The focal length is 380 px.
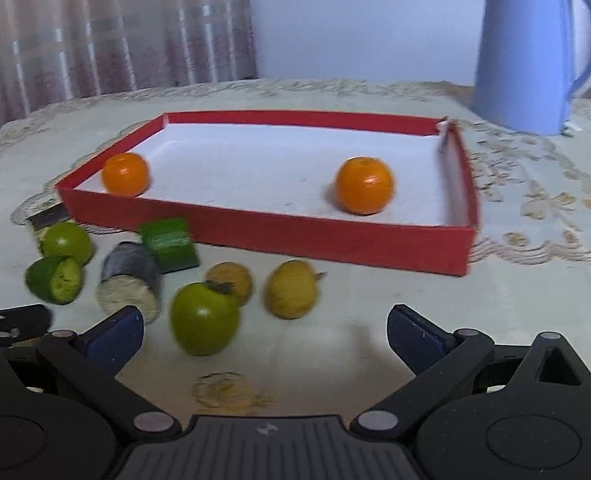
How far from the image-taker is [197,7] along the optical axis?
106.6 cm

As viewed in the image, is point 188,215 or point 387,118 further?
point 387,118

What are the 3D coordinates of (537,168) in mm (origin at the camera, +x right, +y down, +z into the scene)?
(244, -67, 325)

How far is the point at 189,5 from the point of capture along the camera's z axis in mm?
1043

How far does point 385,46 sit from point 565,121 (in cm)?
75.0

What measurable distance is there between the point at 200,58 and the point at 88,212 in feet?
3.56

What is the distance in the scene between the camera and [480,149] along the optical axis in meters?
0.36

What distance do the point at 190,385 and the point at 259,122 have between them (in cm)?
28.7

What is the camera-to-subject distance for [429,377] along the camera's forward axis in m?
0.07

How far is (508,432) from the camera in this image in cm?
5.0

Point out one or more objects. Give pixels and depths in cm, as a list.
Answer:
- green round fruit [204, 318]: 15.8 cm

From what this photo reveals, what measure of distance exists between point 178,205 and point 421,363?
172 mm

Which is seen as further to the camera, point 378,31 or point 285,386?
point 378,31

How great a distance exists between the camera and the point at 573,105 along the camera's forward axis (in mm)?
539

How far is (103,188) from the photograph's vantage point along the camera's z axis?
0.30m

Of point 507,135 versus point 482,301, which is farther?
point 507,135

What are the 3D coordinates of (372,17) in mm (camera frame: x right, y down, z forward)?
(239, -656, 983)

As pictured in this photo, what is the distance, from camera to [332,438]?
0.05 m
